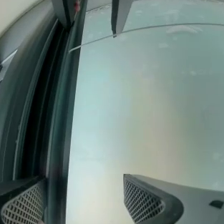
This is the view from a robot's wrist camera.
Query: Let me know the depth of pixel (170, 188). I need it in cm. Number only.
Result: 5.5
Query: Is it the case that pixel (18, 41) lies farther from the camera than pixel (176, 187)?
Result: yep
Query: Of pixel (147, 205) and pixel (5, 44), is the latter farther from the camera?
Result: yep
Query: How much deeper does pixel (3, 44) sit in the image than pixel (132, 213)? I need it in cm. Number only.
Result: 30.4
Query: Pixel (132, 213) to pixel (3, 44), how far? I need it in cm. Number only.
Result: 84.6
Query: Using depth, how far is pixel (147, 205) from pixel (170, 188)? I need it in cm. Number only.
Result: 2.1
